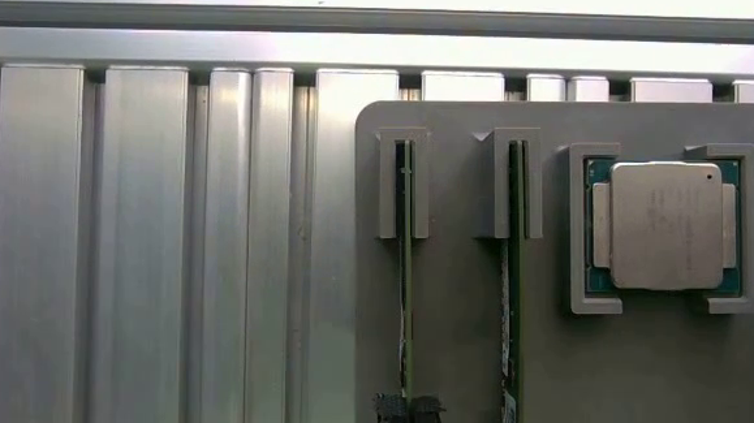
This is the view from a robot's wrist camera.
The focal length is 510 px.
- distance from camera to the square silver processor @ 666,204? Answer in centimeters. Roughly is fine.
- Maybe 17 cm.
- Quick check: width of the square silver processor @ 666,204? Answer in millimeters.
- It measures about 38 mm.
